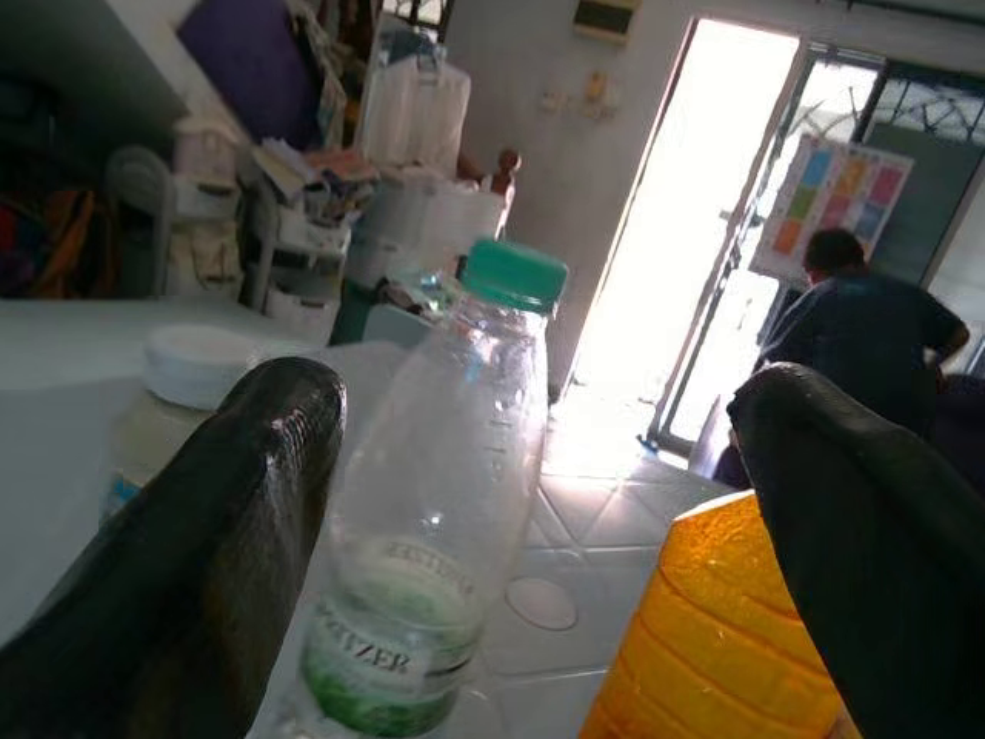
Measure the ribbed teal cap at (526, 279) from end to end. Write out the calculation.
Actual size ≈ 2.9 cm
Opposite edges: (468, 260), (560, 291)
Size in pixels = √((560 − 468)² + (291 − 260)²) = 97 px
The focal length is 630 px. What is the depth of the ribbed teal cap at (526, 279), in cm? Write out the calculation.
Distance from the camera = focal length × actual size ÷ size in pixels = 630 × 2.9 ÷ 97 = 18.8 cm
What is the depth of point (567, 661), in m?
0.342
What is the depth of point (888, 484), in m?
0.067
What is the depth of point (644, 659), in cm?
19.3
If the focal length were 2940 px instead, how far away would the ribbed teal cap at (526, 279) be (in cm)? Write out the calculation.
Distance from the camera = focal length × actual size ÷ size in pixels = 2940 × 2.9 ÷ 97 = 87.9 cm
